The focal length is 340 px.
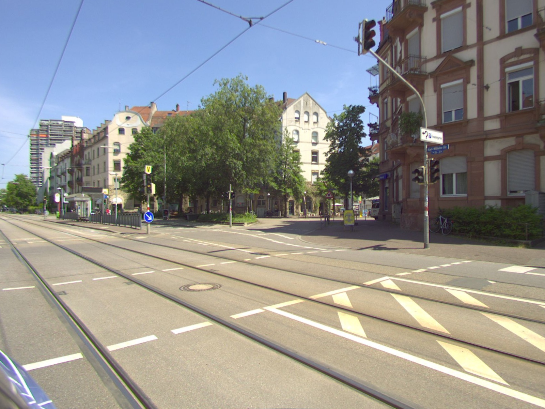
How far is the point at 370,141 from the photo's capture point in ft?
108

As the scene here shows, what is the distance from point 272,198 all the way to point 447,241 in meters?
40.2

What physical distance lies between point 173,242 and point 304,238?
671cm

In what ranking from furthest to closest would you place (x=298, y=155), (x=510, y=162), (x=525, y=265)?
(x=298, y=155) > (x=510, y=162) > (x=525, y=265)

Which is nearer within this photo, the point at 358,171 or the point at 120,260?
the point at 120,260

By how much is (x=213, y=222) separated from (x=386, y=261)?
80.4 feet

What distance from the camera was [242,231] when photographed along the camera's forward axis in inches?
940

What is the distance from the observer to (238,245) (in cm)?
1392

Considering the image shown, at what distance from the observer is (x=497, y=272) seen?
757 centimetres

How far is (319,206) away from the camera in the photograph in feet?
207

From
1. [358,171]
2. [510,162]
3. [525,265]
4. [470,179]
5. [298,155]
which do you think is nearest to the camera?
[525,265]

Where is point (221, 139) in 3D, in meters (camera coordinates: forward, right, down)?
(31.97, -4.74, -5.89)

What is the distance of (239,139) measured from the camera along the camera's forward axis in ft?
105

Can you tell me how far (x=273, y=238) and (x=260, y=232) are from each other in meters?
4.57

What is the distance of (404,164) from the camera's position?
24.1m

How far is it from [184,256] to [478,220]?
38.4ft

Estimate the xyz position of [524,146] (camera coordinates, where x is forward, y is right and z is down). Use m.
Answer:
(14.63, 11.21, -2.50)

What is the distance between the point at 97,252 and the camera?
1223 centimetres

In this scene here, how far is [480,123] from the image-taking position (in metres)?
15.9

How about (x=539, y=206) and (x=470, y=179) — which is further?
(x=470, y=179)

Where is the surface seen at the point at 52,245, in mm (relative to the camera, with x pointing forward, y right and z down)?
(15559, -9741, 1763)

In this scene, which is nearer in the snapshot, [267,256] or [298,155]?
[267,256]

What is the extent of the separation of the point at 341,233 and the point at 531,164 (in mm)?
9739
